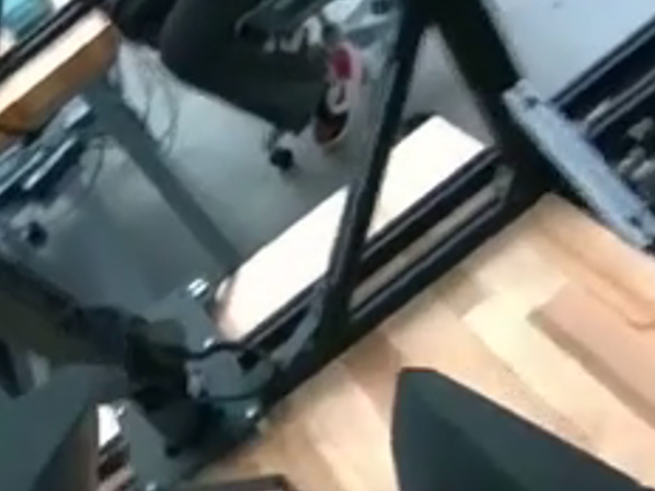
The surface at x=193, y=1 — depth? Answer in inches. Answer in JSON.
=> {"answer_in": 84.2}
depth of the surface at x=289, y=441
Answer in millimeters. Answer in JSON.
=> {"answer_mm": 770}
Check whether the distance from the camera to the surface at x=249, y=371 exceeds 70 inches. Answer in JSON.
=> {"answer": false}
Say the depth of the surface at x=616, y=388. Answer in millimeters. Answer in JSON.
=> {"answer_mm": 666}
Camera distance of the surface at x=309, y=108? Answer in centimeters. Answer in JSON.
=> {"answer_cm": 243.1}
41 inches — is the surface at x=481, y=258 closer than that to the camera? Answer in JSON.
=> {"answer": true}
